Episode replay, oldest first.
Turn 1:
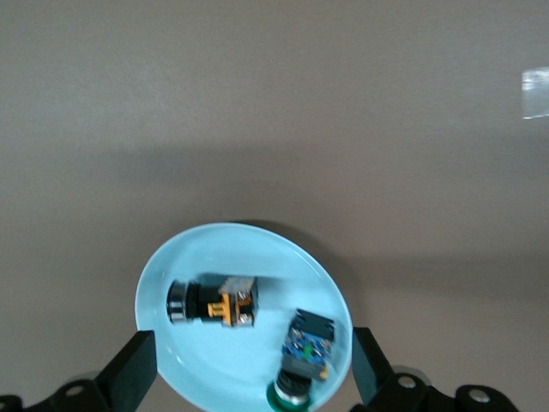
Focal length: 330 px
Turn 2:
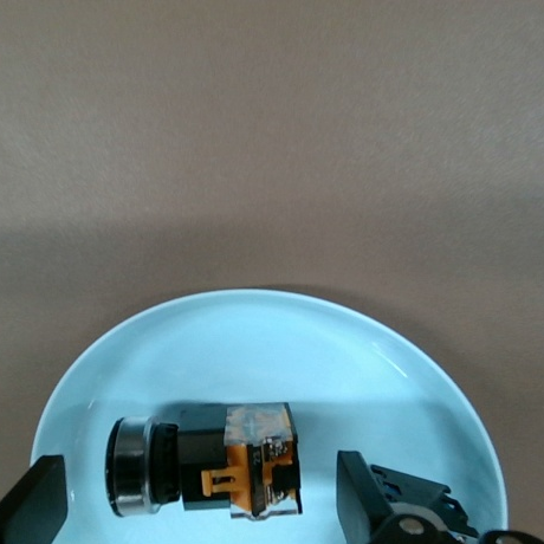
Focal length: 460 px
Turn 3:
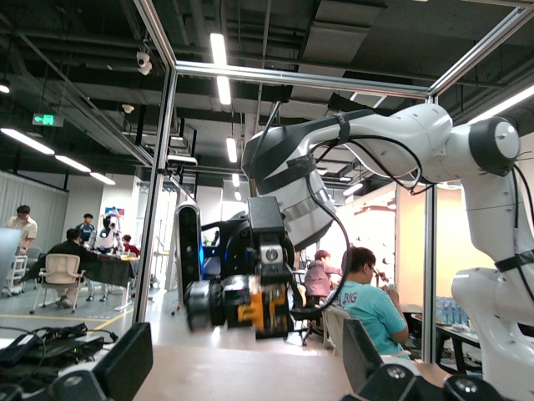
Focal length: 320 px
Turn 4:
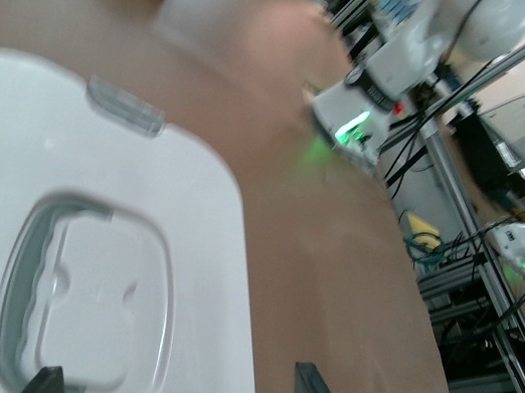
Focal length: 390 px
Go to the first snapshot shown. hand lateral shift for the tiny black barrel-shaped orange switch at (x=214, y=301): left 3.7 centimeters
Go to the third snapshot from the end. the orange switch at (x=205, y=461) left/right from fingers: right 0.1 centimeters
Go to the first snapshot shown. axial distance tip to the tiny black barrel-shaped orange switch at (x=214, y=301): 8.2 centimeters
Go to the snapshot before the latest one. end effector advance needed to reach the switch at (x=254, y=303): 10.5 centimeters
